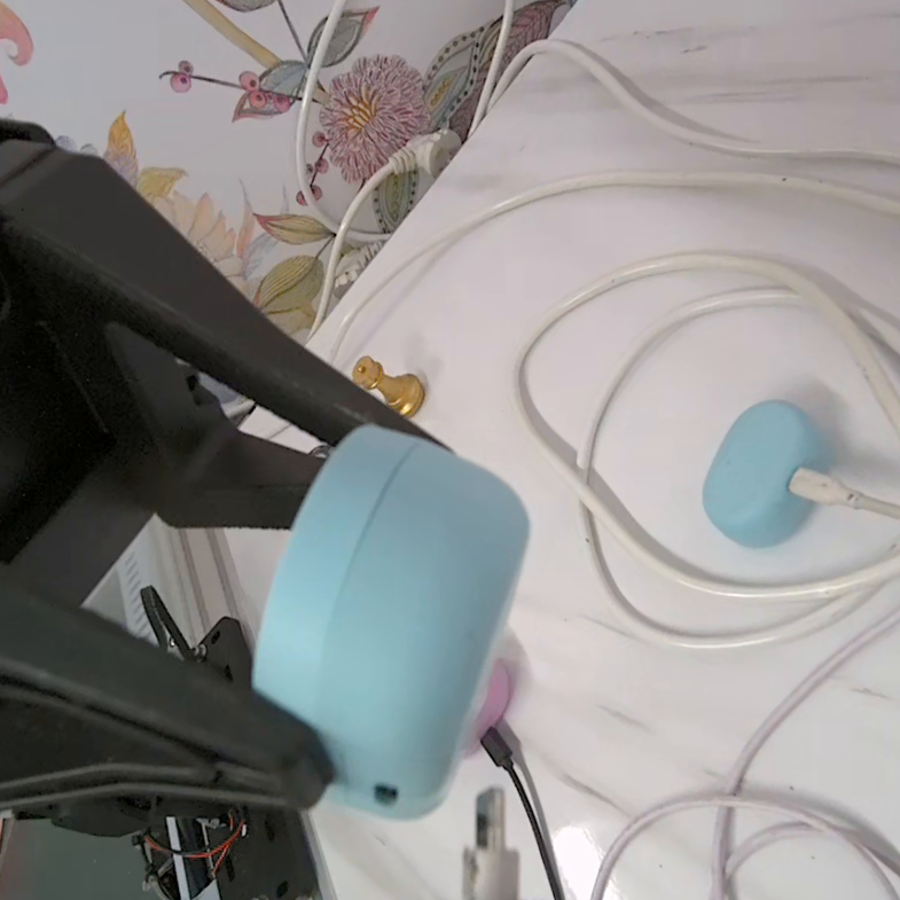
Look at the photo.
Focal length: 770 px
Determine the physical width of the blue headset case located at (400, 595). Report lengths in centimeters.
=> approx. 2.5 cm
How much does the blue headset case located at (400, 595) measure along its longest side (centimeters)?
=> approx. 4.1 cm
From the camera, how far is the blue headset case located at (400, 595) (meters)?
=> approx. 0.082 m
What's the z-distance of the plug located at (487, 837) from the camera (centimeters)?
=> approx. 9.5 cm
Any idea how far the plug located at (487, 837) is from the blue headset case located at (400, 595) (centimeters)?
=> approx. 3.3 cm
